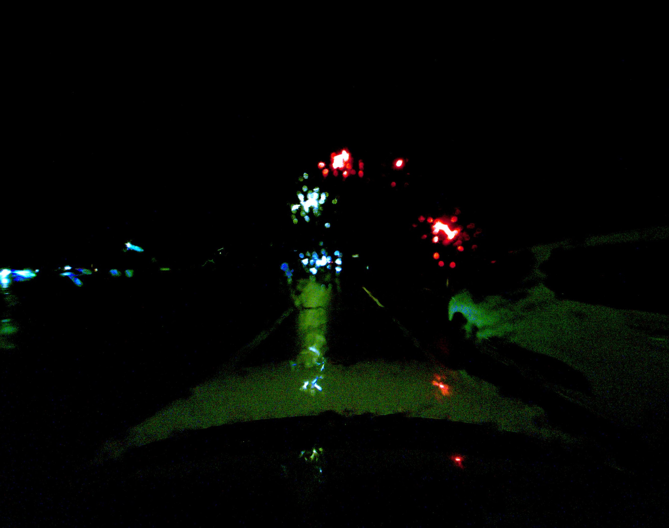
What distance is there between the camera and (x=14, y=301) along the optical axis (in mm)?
3518

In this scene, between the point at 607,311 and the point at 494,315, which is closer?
the point at 607,311

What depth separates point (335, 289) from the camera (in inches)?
550

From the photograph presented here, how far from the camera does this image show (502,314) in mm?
3114

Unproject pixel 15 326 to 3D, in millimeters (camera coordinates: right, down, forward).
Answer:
(-4607, 893, 3558)

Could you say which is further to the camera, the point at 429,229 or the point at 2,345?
the point at 429,229

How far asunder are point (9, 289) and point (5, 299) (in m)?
0.14

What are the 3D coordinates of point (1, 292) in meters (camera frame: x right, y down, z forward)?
(-4.65, 0.41, 3.45)

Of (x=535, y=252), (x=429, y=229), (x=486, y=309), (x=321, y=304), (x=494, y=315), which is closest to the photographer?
(x=535, y=252)

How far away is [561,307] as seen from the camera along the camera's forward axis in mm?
2328

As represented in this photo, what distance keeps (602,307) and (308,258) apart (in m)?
30.6

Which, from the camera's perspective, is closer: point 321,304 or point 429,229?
point 321,304

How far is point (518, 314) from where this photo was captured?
9.33 ft

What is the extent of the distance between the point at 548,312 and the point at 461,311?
1788mm

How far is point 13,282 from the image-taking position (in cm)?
349

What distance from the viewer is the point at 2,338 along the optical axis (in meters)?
3.40

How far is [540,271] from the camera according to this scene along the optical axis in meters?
2.66

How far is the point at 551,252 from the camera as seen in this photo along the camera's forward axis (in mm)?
2621

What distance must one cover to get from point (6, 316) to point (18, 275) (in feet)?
1.84

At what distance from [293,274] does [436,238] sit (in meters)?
14.5

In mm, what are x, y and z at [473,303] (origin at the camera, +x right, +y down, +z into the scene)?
(2062, 616, 3838)

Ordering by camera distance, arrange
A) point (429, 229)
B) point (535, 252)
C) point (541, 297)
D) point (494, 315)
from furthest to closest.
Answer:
point (429, 229)
point (494, 315)
point (535, 252)
point (541, 297)

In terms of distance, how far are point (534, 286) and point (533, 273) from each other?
0.14 m
